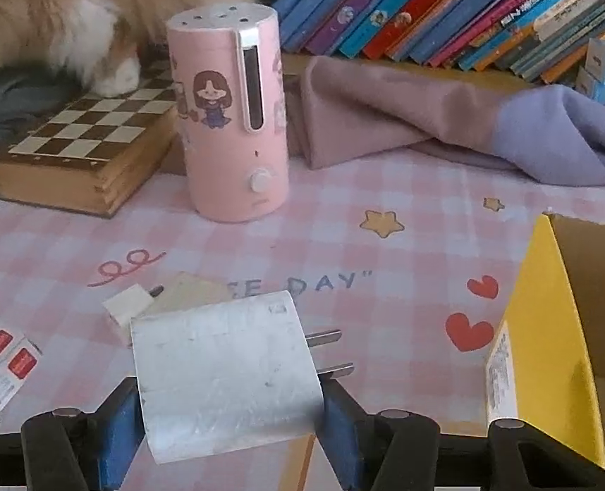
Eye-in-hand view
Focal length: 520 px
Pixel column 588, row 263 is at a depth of 0.251 metres.
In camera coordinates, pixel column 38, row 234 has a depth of 0.426 metres.
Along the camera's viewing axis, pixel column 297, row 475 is 0.262 metres out.
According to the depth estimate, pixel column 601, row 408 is 0.285 metres from the camera.
